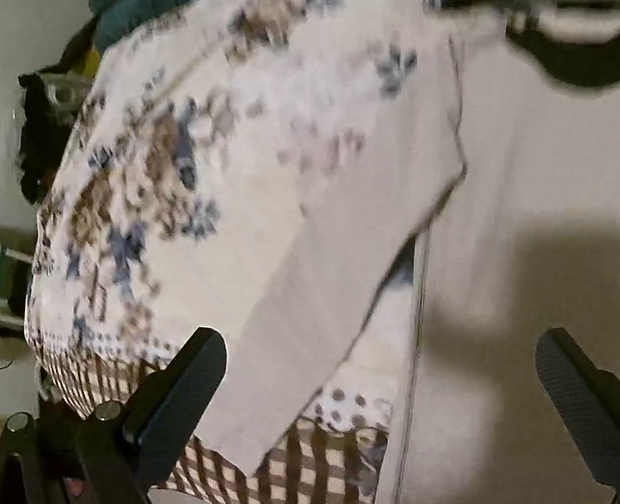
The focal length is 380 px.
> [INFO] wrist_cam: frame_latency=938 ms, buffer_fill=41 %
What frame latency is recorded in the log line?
The recorded frame latency is 938 ms.
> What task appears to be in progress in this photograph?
Folding or arranging a shirt
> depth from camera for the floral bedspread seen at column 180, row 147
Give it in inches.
~19 inches.
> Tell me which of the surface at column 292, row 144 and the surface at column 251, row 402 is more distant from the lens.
The surface at column 292, row 144.
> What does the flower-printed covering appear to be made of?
Soft fabric
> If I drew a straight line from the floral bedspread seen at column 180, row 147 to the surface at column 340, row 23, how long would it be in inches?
~10 inches.
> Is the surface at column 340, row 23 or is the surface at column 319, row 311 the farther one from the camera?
The surface at column 340, row 23.
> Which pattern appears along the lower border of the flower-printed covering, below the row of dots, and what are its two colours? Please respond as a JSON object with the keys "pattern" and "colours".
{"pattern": "checked", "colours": ["brown", "cream"]}
